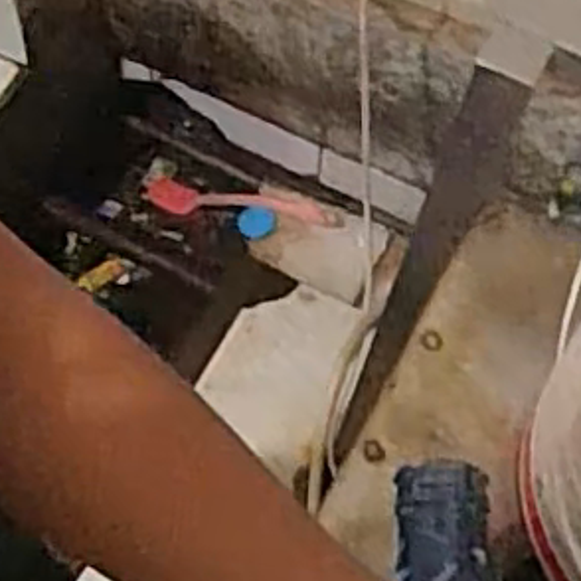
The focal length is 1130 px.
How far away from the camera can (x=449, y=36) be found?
1325 mm

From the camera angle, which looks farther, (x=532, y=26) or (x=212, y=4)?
(x=212, y=4)

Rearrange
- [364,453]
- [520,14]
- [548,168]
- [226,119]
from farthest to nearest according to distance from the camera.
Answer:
[226,119]
[548,168]
[520,14]
[364,453]

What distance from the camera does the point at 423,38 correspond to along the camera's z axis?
1344 mm

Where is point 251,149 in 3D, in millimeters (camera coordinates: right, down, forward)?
(-59, -216, 1713)

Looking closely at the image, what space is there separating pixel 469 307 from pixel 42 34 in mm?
999

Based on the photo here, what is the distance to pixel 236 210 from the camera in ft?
5.771

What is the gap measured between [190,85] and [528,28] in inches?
22.17

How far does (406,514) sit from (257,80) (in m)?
1.005

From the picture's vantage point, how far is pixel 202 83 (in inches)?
63.80

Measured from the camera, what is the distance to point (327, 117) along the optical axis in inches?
61.32

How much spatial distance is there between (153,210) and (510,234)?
1.025 m

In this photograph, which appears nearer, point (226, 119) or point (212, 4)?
point (212, 4)

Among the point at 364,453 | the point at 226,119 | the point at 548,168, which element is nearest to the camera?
the point at 364,453

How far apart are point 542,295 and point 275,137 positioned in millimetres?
839

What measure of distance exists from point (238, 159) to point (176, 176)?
0.139 meters

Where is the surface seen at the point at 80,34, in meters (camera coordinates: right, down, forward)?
(-0.308, -0.375, 1.623)

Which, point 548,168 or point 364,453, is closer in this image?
point 364,453

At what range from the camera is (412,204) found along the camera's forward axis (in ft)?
5.350

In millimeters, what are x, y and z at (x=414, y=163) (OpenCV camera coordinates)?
(169, -175, 1550)

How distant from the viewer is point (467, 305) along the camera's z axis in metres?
0.864

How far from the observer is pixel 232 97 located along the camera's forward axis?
162.3 centimetres

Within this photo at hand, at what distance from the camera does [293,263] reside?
1.727 m
